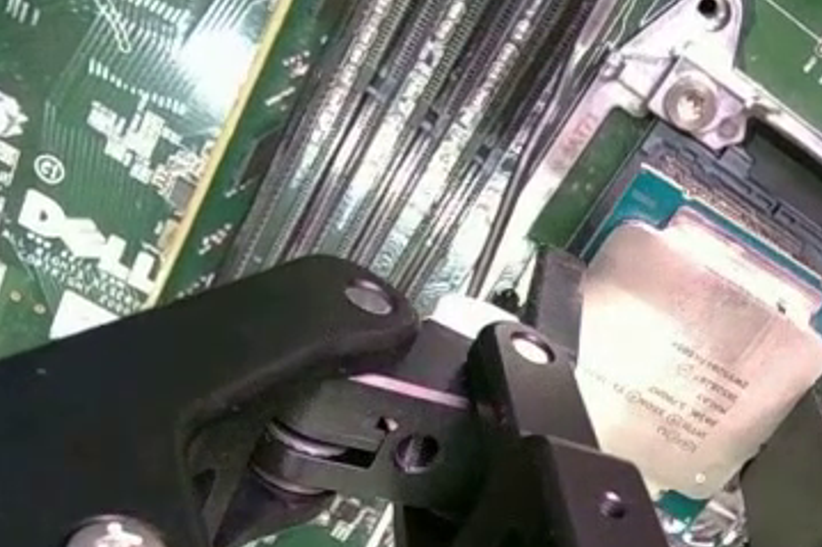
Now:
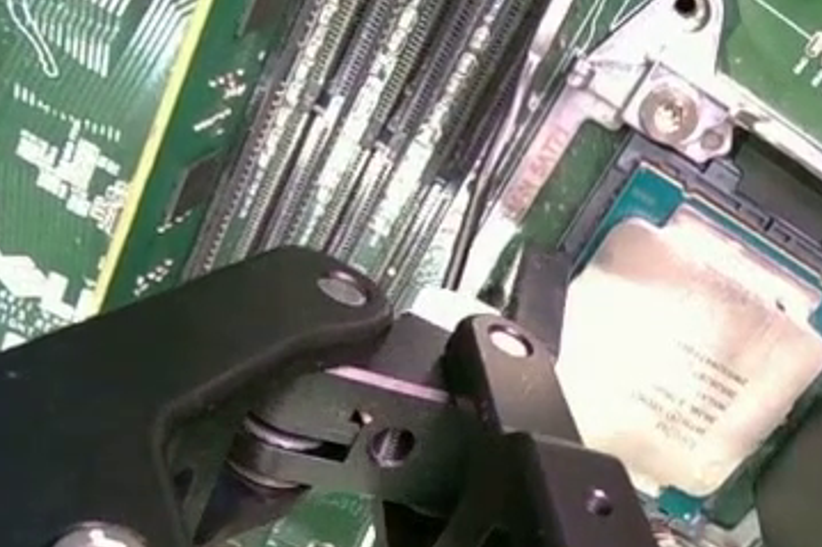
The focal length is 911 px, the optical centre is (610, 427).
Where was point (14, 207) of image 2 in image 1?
[81, 172]
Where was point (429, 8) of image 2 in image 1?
[477, 1]
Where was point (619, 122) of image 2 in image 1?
[644, 110]
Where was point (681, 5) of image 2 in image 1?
[704, 7]
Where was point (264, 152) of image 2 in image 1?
[317, 128]
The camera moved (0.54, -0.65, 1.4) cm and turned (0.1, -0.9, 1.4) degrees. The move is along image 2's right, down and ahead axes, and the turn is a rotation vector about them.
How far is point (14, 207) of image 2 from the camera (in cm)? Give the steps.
In image 1: (81, 172)
Lens distortion: too large to triangulate
Estimated depth: about 15.0 cm
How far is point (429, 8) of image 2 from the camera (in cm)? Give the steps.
In image 1: (477, 1)
Lens distortion: small
Without the rotation = (477, 1) rotated by (-0.1, 0.9, -1.4) degrees = (481, 7)
Parallax in x = 481 - 429 = 52 px
Pixels from centre = 481 - 610 = -129 px
Depth = (focal length * move right - pixels from centre * move ahead) / parallax = (911 * 0.54 - (-129) * 1.4) / 52 = (491.94 - (-180.6)) / 52 = 672.54 / 52 = 12.9 cm
